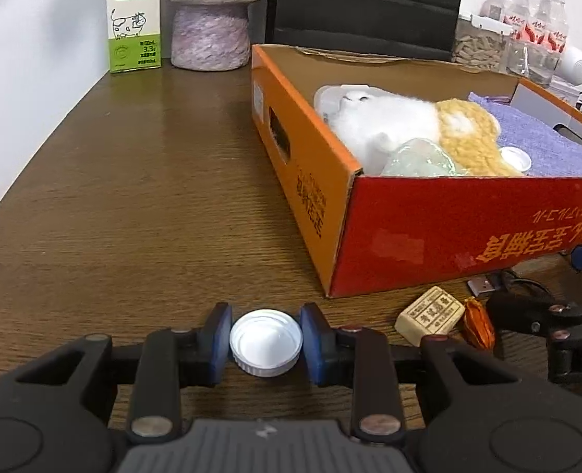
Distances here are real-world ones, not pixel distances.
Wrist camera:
the spot at <361, 348>–the spot at <86, 221> distance - 19.8 centimetres
more distant of the spot at <258, 229> / the spot at <244, 130> - the spot at <244, 130>
the spot at <86, 221> observed depth - 22.3 centimetres
